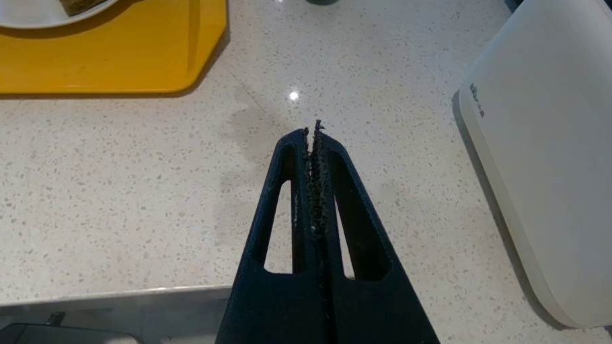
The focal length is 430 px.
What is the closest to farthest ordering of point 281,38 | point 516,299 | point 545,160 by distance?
point 545,160
point 516,299
point 281,38

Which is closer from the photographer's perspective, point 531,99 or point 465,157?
point 531,99

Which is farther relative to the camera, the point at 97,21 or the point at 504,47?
the point at 97,21

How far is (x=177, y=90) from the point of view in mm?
374

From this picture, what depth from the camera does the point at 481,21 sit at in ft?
1.57

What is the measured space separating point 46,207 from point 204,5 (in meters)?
0.22

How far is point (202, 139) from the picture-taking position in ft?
1.19

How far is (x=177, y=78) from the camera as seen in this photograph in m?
0.39

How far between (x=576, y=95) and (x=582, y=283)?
0.396ft

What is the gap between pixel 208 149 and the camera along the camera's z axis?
35.8cm

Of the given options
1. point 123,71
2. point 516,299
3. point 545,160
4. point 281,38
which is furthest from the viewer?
point 281,38

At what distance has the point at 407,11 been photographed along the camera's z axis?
18.41 inches

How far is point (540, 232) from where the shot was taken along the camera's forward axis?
0.33 metres

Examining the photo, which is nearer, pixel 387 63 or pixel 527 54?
pixel 527 54

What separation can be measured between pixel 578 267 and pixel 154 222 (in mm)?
296

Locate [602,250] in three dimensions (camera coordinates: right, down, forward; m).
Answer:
(0.180, 0.048, 0.281)

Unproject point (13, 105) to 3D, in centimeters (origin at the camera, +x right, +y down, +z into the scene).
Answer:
(-25.5, -5.8, 35.5)

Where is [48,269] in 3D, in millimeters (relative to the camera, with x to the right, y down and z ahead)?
(-189, 71, 302)

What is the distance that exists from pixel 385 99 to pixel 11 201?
1.075ft

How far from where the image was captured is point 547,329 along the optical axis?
34.3cm

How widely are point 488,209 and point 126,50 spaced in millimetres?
358

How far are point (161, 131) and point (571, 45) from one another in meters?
0.30

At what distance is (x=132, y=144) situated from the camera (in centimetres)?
35.3
